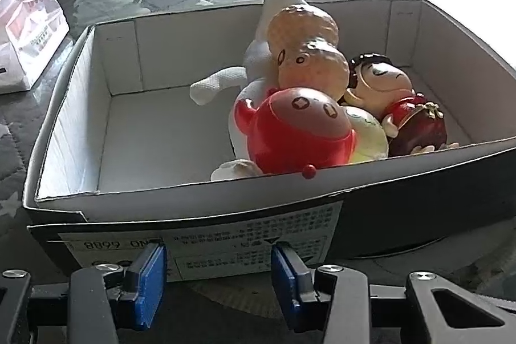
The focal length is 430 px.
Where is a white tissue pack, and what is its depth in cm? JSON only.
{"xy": [11, 43], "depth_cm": 34.6}
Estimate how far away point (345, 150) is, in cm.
17.8
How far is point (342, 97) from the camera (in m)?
0.252
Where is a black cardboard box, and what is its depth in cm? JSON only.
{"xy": [434, 209], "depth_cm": 18.7}
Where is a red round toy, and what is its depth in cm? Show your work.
Position in the image: (296, 134)
Edges: (246, 144), (349, 119)
Size in pixels = sqrt((349 - 246)^2 + (144 - 119)^2) = 106 px
True size: about 4.6 cm
Depth = focal length * true size / size in pixels = 430 * 4.6 / 106 = 18.7 cm
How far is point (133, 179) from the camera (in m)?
0.269
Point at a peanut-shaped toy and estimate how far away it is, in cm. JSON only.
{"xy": [308, 50], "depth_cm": 22.6}
